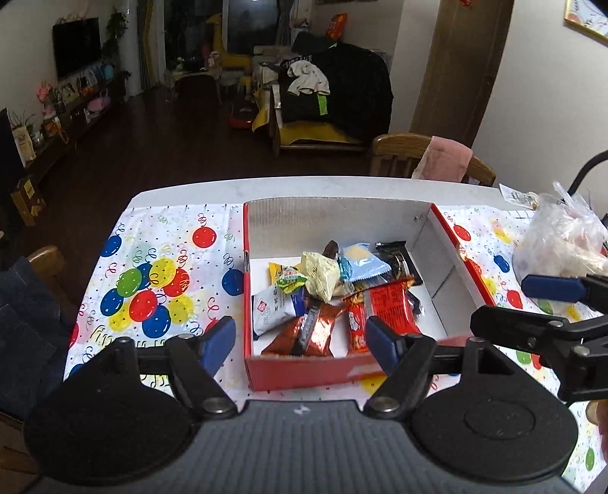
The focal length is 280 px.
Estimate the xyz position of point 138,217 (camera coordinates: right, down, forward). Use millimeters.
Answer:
(-305, -68, 472)

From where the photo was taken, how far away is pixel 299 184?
581 millimetres

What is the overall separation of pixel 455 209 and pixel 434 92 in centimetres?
191.3

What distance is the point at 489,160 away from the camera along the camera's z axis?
3.382ft

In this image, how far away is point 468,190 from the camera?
65.0 cm

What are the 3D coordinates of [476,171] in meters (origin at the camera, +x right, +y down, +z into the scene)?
(0.581, -0.270, 0.781)

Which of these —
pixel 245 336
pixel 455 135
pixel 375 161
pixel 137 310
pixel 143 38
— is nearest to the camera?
pixel 245 336

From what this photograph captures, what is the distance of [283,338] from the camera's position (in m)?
0.30

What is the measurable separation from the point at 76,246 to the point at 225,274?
5.013ft

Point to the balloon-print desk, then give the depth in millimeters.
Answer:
(152, 266), 401 millimeters

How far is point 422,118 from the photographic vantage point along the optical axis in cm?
204.5

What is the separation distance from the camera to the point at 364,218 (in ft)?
1.32

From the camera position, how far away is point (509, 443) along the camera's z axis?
0.119 feet

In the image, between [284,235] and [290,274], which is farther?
[284,235]

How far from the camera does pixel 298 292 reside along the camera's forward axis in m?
0.33

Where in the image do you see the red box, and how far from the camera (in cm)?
[304,370], 24.1 cm

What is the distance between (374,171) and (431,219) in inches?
19.80

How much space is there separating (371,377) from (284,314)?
0.13 metres
